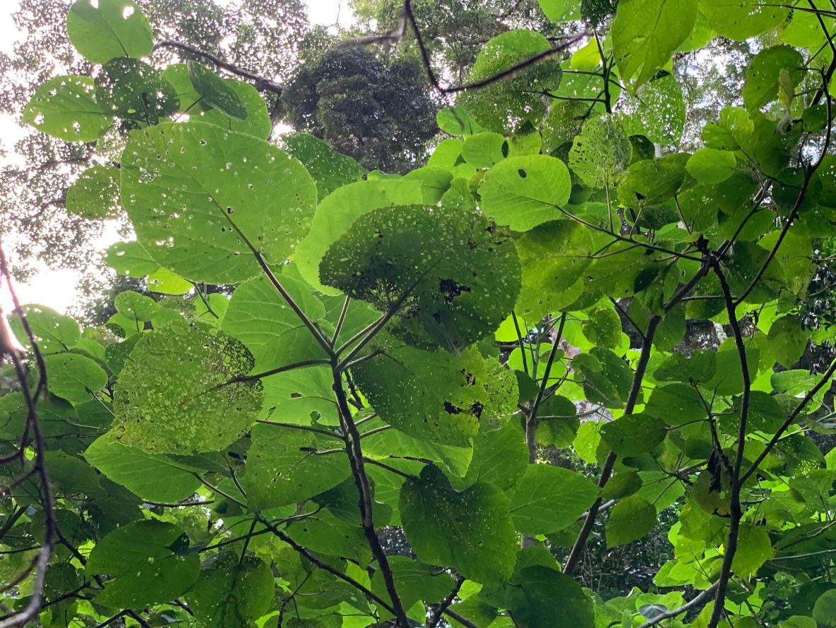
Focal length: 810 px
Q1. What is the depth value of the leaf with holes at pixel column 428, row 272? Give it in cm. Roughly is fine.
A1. 101 centimetres.

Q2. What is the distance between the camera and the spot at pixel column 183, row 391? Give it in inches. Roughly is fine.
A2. 40 inches.

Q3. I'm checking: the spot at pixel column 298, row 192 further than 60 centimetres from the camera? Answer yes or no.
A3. Yes.

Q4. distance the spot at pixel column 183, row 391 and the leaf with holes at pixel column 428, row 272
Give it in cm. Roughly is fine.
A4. 34 centimetres.

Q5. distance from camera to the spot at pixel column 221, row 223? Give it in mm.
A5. 1020 millimetres.

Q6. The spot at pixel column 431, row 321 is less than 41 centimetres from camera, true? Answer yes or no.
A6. No.

